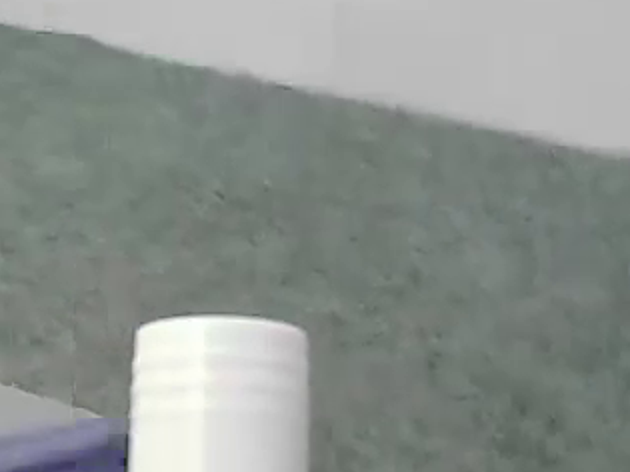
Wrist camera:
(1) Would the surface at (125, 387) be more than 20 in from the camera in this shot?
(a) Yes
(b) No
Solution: (b)
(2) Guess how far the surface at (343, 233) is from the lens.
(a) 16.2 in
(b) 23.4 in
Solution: (a)
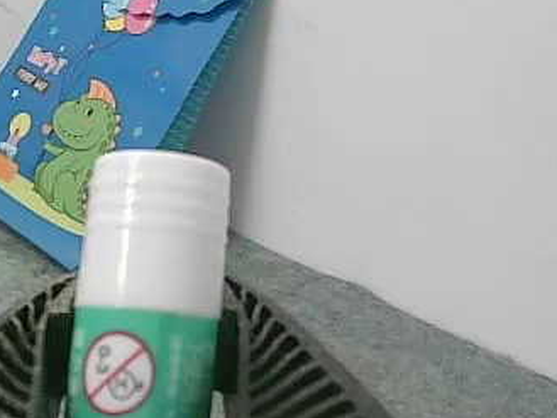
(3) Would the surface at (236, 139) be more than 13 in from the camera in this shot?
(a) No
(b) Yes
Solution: (b)
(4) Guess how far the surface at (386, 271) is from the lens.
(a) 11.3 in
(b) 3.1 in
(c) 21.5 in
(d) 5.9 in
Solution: (c)
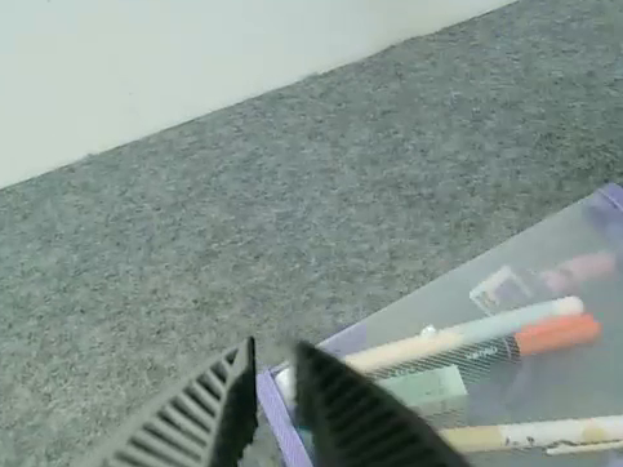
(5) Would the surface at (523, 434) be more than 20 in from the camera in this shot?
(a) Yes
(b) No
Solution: (b)
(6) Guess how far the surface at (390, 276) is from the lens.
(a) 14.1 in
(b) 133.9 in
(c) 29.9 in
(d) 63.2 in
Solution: (a)
